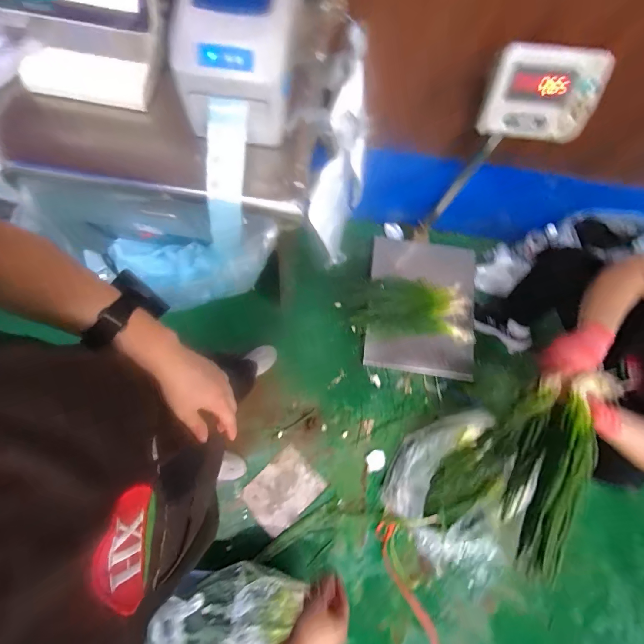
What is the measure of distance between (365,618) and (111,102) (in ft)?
5.089

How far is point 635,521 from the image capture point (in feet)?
4.094

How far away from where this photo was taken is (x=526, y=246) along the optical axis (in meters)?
1.335

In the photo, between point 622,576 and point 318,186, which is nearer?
point 318,186

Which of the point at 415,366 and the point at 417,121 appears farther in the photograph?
the point at 415,366

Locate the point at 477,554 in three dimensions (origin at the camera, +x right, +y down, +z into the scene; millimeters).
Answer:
(480, 719, 1126)

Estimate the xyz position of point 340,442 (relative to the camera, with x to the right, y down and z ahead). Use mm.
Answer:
(62, 427, 1255)

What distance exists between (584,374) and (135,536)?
0.849 m

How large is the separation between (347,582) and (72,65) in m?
1.531

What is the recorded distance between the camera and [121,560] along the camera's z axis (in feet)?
0.795

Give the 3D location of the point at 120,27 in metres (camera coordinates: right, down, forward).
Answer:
(-0.305, -0.444, 0.494)

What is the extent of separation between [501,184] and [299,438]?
114.5 cm

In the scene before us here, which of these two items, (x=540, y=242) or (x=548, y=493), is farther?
(x=540, y=242)

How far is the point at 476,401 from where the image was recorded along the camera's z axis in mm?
1378

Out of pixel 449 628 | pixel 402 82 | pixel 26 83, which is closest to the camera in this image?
pixel 26 83

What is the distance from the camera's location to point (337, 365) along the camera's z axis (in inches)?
50.54

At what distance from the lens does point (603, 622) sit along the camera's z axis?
125.6 centimetres

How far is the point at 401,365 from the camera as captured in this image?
1.251 meters

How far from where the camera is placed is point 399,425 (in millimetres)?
1287

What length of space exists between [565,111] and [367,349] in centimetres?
82.7

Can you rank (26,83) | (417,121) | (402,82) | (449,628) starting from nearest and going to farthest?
(26,83) < (402,82) < (417,121) < (449,628)

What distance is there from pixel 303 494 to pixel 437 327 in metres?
0.743

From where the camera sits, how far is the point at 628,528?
1.252m
